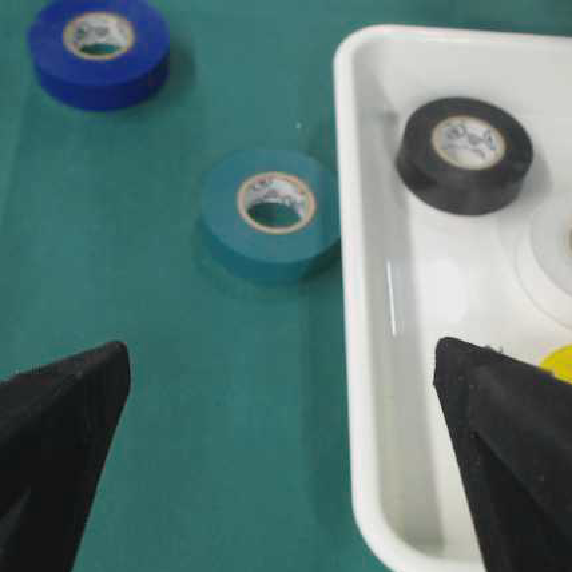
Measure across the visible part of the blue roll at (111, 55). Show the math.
Real size ≈ 6.7 cm
Opposite edges: (32, 55), (167, 55)
Size in the image = 167 - 32 = 135 px
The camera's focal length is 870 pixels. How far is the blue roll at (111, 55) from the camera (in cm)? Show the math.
Depth = focal length × real size / size in the image = 870 × 6.7 / 135 = 43.2 cm
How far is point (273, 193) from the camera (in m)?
0.42
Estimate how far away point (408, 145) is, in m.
0.43
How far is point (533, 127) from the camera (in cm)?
46.9
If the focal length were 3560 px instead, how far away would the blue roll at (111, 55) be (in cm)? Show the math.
Depth = focal length × real size / size in the image = 3560 × 6.7 / 135 = 176.7 cm
